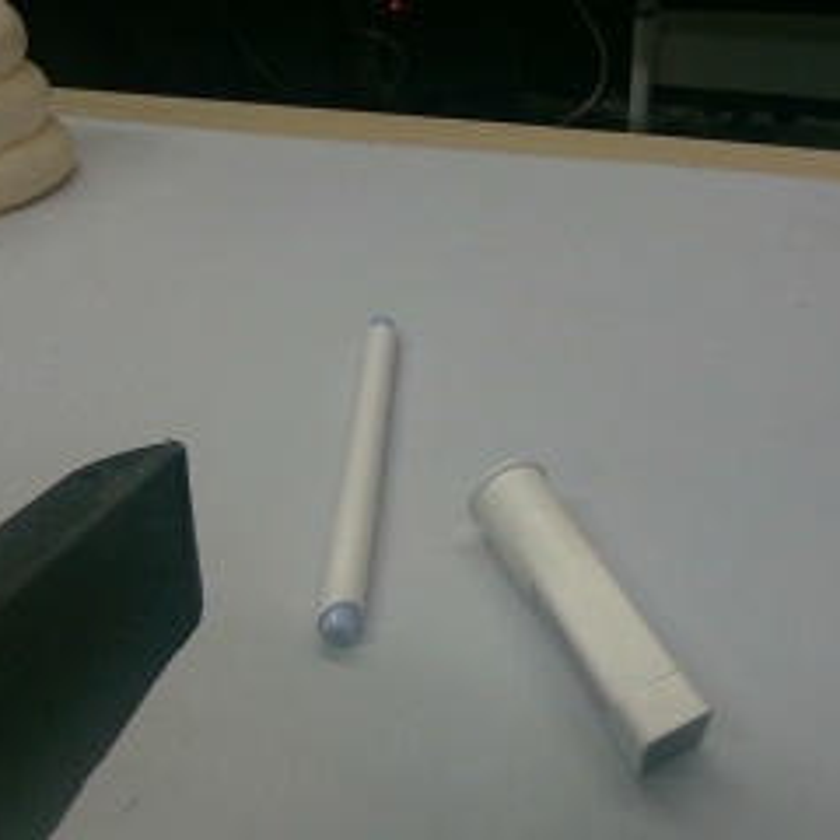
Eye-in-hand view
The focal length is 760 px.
What's your best estimate of how long the white tube at pixel (656, 712) is? Reply in plain English.

The longest measurement of the white tube at pixel (656, 712) is around 8.7 cm.

Does the white tube at pixel (656, 712) stretch wider than 5 cm? (yes/no)

no

Depth of the white tube at pixel (656, 712) from the viewer? Reply in plain English.

The distance between the lens and the white tube at pixel (656, 712) is 16.7 cm.

